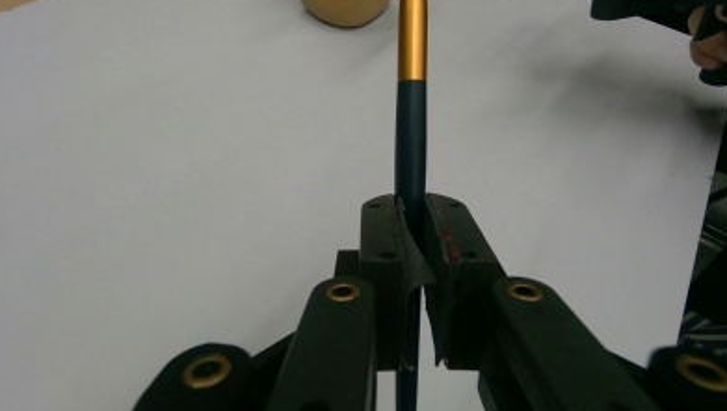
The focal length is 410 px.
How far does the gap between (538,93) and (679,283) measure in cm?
16.6

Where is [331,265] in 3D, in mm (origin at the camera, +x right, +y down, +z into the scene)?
(-16, 31, 210)

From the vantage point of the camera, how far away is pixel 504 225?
23.6 cm

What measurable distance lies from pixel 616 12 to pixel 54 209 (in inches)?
13.13

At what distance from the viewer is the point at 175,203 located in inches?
8.85

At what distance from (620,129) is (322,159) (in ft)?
0.743

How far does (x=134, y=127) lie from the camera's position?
257mm

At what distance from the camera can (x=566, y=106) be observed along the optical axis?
0.310m

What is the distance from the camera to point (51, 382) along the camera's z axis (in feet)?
0.547

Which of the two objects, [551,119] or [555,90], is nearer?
[551,119]

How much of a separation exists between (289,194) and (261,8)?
208mm

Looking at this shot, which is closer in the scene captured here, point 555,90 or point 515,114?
point 515,114

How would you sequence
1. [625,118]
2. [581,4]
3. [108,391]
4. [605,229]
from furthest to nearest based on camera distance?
[581,4], [625,118], [605,229], [108,391]

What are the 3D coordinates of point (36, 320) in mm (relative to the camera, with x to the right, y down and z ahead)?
(-146, 52, 181)

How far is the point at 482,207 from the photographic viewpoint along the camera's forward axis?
9.54 inches

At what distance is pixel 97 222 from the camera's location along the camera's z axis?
21.4 centimetres

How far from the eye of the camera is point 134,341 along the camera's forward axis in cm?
17.9
